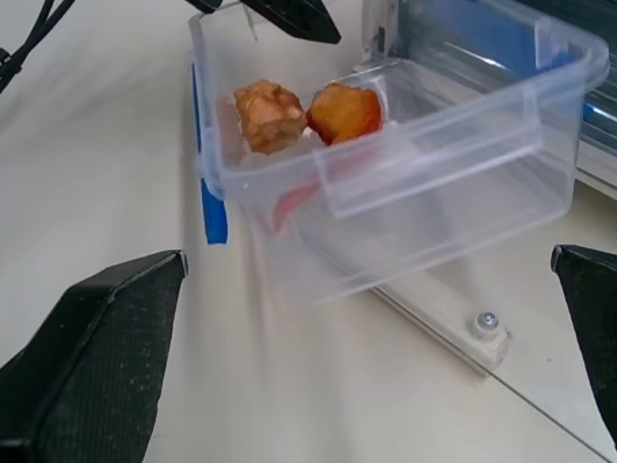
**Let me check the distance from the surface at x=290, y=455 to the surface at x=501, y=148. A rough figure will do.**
149 mm

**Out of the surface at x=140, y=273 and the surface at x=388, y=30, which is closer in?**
the surface at x=140, y=273

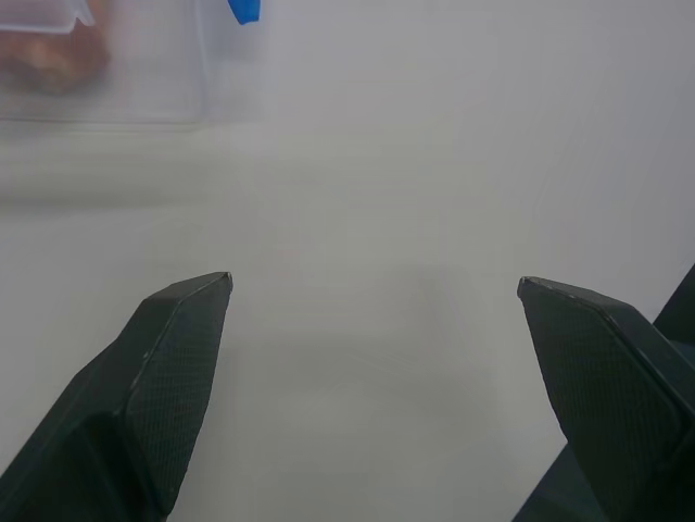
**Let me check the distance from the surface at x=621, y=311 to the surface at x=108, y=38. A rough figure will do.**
170 mm

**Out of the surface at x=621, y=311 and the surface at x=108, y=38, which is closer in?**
the surface at x=621, y=311

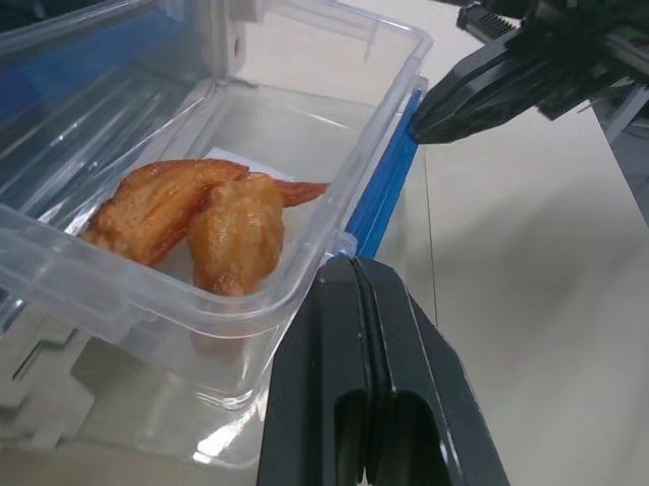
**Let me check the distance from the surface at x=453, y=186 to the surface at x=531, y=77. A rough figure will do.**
116 mm

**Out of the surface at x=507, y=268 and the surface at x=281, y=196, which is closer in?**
the surface at x=281, y=196

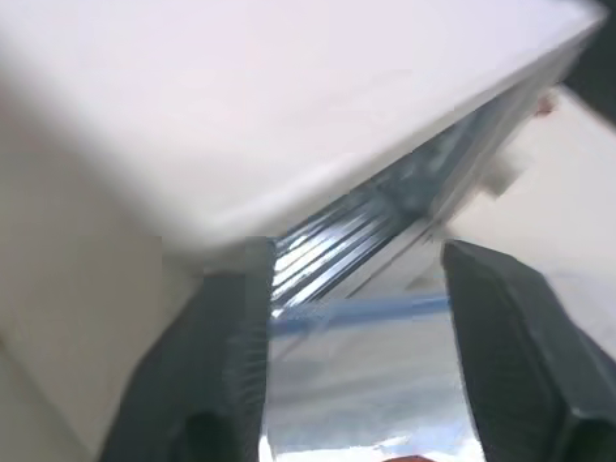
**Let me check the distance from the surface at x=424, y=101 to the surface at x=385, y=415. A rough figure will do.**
183 mm

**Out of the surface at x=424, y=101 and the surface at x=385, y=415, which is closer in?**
the surface at x=424, y=101

